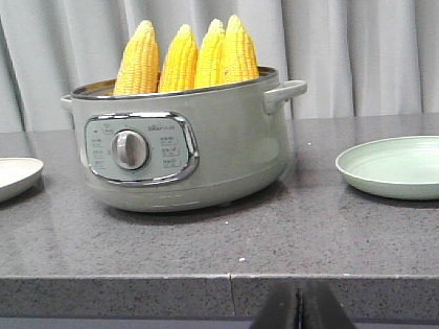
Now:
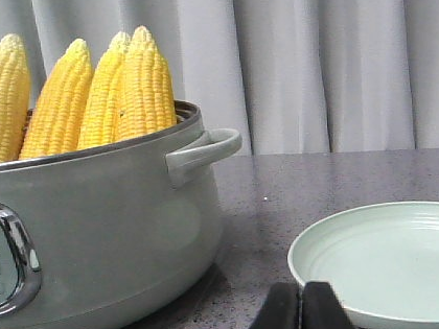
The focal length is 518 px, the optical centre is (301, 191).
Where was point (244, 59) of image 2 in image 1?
[287, 43]
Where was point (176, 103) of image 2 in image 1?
[258, 68]
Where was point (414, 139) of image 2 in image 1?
[421, 106]
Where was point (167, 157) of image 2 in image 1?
[264, 94]
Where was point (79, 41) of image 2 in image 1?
[186, 26]
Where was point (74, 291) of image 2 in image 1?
[215, 169]
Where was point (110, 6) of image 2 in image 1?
[184, 3]
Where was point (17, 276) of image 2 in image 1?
[188, 156]
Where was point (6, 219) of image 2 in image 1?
[182, 123]
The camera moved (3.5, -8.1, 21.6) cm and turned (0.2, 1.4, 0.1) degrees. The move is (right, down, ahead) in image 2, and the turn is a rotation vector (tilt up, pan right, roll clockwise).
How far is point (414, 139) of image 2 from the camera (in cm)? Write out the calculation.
Same point in image 1: (421, 106)
Lens distortion: small
Corrected for the turn = (421, 106) rotated by (-0.2, -1.4, -0.1) degrees = (408, 108)
Shift in y = 108 - 139 = -31 px
Pixels from centre = 108 - 191 = -83 px
Depth = (focal length × move down - pixels from centre × move ahead) / shift = (518 × (-8.1) - (-83) × 21.6) / (-31) = (-4195.8 - (-1792.8)) / (-31) = -2403 / (-31) = 77.5 cm
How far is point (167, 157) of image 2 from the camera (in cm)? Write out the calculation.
Same point in image 1: (264, 94)
Lens distortion: small
Corrected for the turn = (264, 94) rotated by (-0.2, -1.4, -0.1) degrees = (251, 96)
Shift in x = 251 - 167 = 84 px
Pixels from centre = 251 - 301 = -50 px
Depth = (focal length × move right - pixels from centre × move ahead) / shift = (518 × 3.5 - (-50) × 21.6) / 84 = (1813 - (-1080)) / 84 = 2893 / 84 = 34.4 cm
